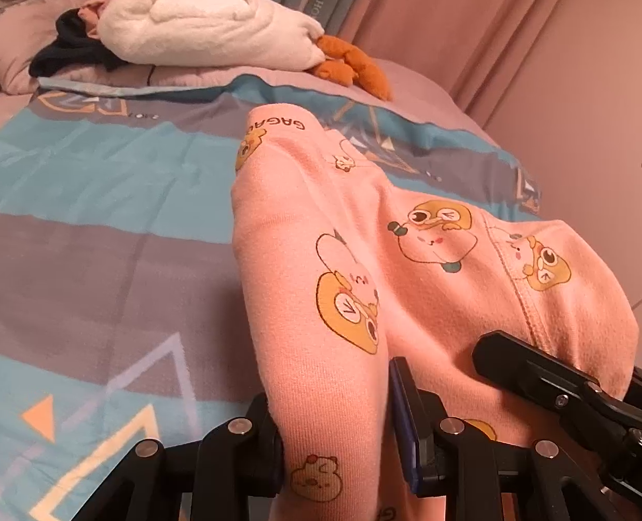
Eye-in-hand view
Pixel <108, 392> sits 7.0 inches from the camera.
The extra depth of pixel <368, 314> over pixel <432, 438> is 1.3 inches.
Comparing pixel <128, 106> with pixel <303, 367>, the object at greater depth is pixel <128, 106>.
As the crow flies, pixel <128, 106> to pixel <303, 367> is 25.3 inches.
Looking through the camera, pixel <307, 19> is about 24.7 inches away.
